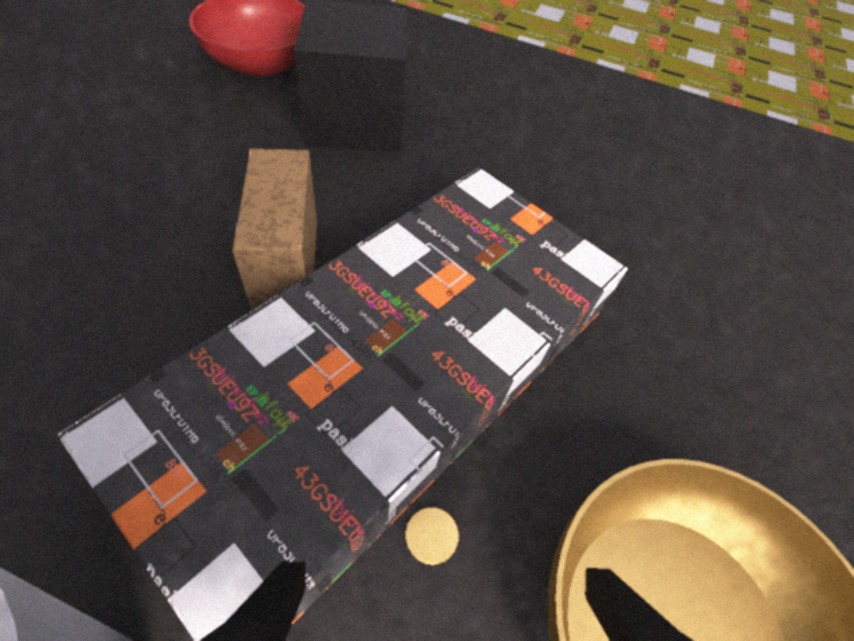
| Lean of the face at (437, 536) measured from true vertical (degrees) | 90 |
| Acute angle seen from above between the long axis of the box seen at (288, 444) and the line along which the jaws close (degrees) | 47 |
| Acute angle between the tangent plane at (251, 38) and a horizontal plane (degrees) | 38 |
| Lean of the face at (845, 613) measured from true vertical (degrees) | 10 |
